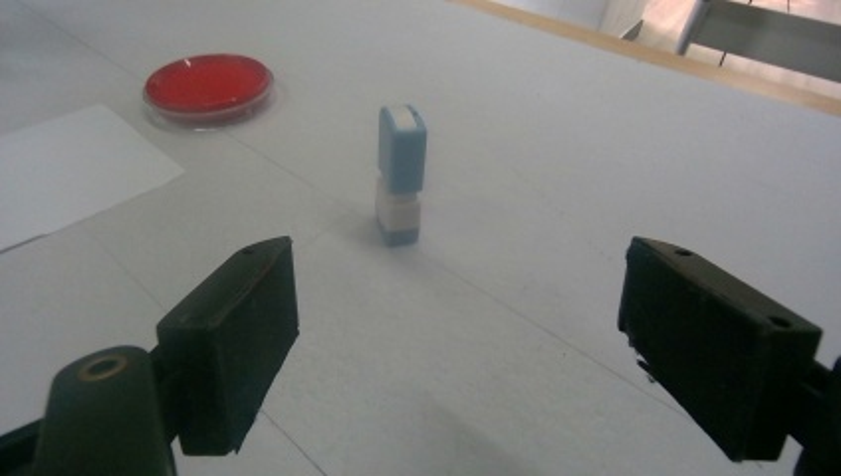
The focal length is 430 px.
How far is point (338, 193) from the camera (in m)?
0.229
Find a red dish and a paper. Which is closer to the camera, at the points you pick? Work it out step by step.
Red dish: pixel (205, 88), depth ~ 27.6 cm
Paper: pixel (80, 163), depth ~ 23.7 cm
Compare the depths: 23.7 < 27.6
Closer: paper
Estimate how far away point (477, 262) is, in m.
0.200
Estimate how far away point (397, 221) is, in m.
0.193
